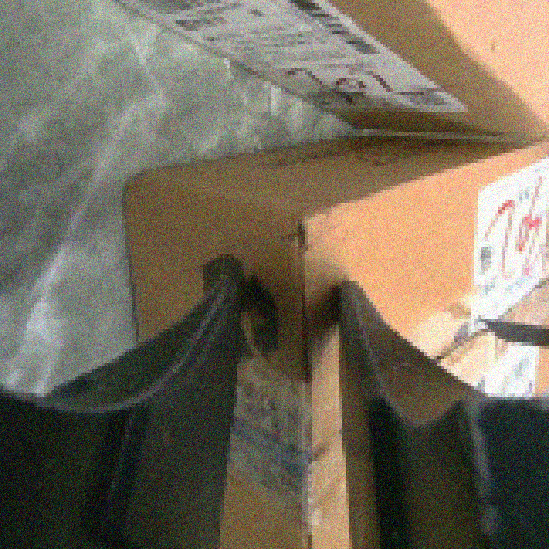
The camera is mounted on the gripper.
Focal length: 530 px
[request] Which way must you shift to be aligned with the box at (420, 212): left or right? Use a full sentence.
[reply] Measured against the claw, the box at (420, 212) lies right.
